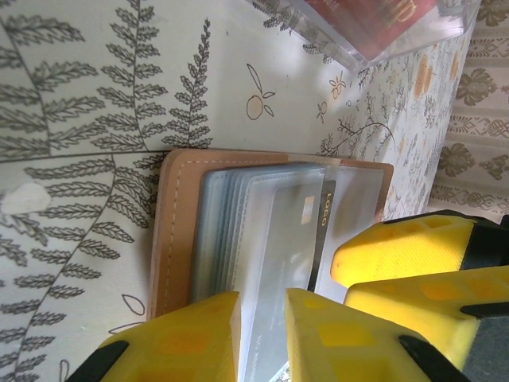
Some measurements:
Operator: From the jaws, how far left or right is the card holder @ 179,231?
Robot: For the card holder @ 179,231: 0.022 m to the left.
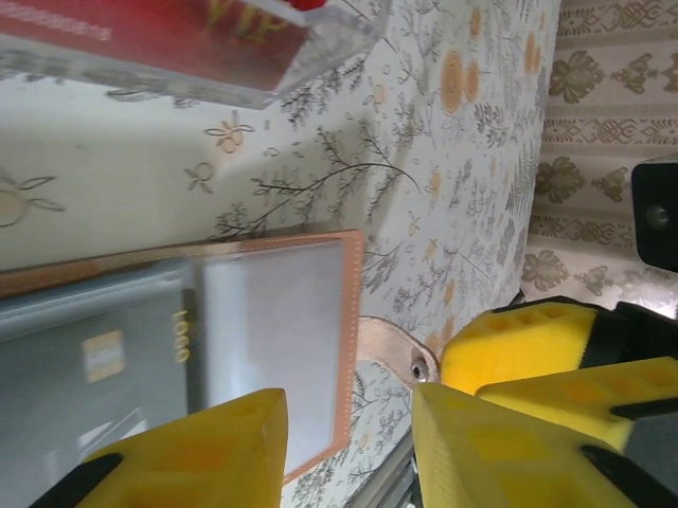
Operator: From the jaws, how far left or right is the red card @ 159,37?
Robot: For the red card @ 159,37: 0.044 m to the left.
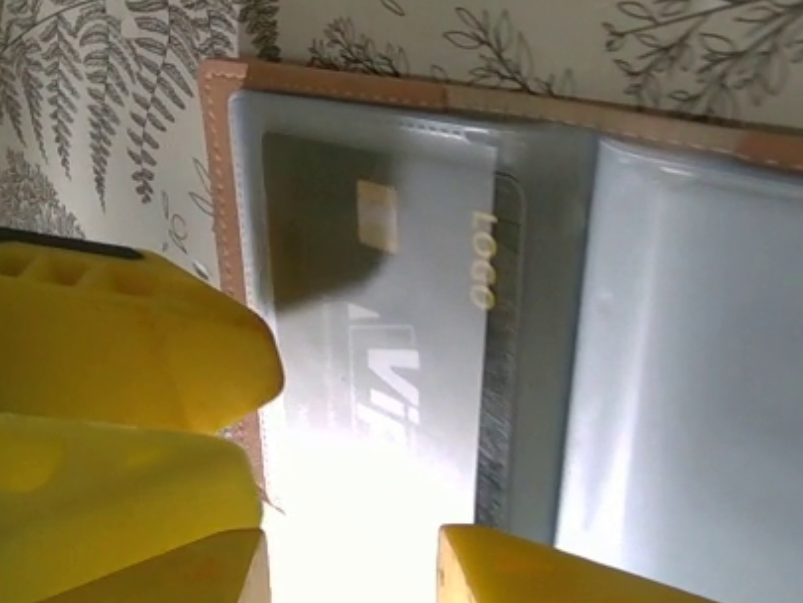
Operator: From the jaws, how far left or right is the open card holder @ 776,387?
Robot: For the open card holder @ 776,387: 0.050 m to the right.
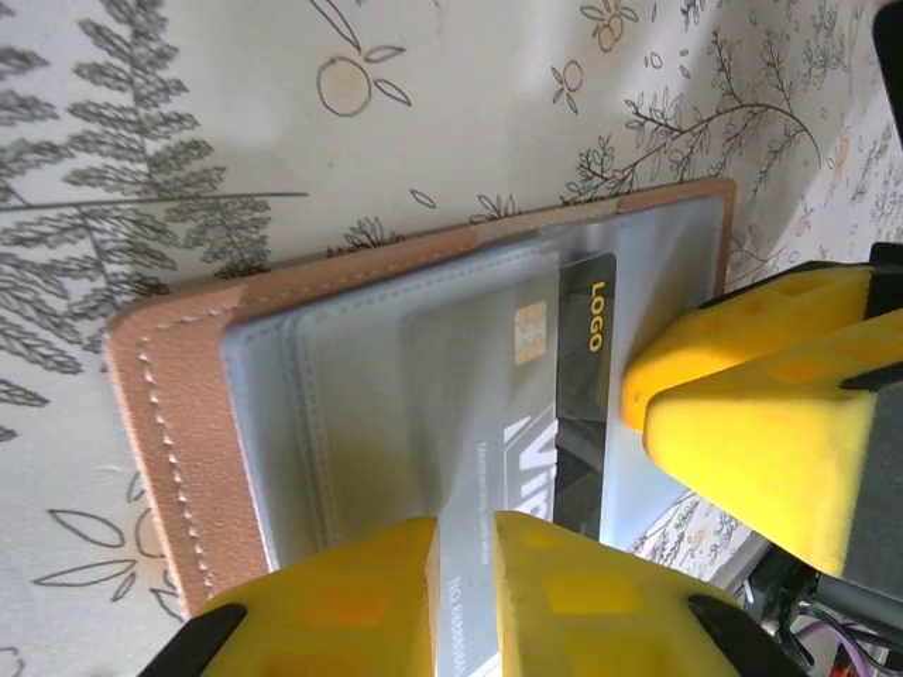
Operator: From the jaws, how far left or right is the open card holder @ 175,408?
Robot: For the open card holder @ 175,408: 0.038 m to the left.
